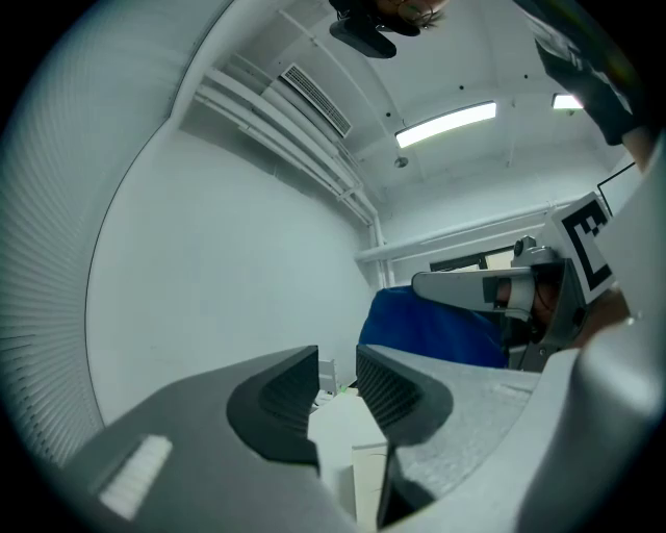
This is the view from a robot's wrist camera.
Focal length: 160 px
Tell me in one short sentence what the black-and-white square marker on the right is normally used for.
It is normally used to let a camera track position and orientation.
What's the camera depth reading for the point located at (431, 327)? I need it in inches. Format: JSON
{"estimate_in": 5.0}
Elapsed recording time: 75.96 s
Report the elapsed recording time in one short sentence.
The elapsed recording time is 75.96 s.
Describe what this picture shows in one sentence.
A fisheye view looks past a gripper's two dark ridged fingers into a white room with pipes, bright lights, something blue and a black-and-white marker on the right.
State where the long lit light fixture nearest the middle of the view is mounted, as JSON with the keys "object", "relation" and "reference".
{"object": "light fixture", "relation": "on", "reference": "ceiling"}
